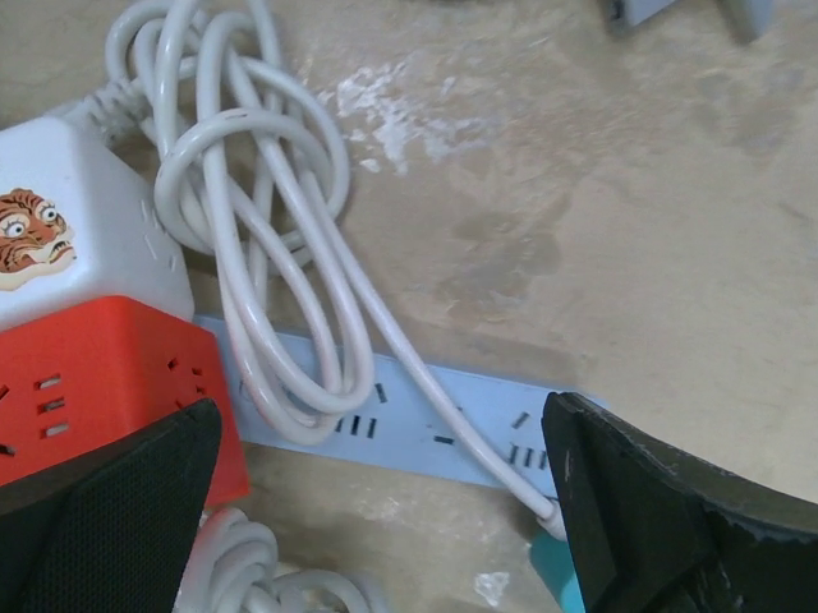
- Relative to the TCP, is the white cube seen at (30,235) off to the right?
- no
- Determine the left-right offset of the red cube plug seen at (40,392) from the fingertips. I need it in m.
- left: 0.086 m
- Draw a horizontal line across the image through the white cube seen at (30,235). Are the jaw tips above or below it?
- below
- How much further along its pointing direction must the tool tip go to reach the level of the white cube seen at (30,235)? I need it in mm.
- 28 mm
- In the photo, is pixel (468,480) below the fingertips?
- yes
